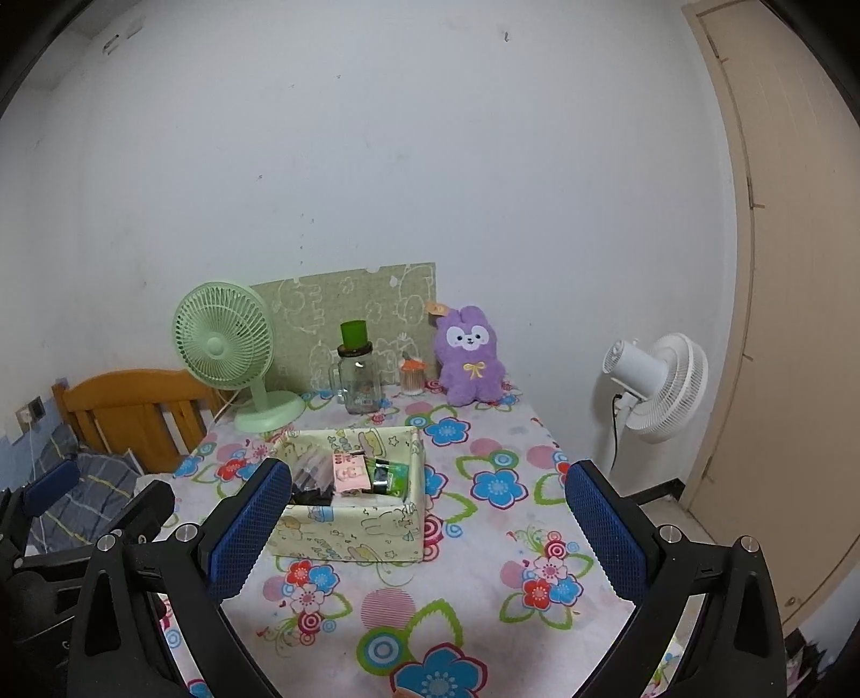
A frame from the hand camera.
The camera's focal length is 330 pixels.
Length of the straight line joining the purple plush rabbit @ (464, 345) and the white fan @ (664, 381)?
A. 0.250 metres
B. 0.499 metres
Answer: B
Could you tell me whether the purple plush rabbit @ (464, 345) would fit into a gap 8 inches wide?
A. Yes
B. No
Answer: A
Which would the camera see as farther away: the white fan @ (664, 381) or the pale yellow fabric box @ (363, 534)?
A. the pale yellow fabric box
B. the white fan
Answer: B
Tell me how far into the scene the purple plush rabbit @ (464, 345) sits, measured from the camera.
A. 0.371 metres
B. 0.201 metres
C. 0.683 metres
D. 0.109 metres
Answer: C
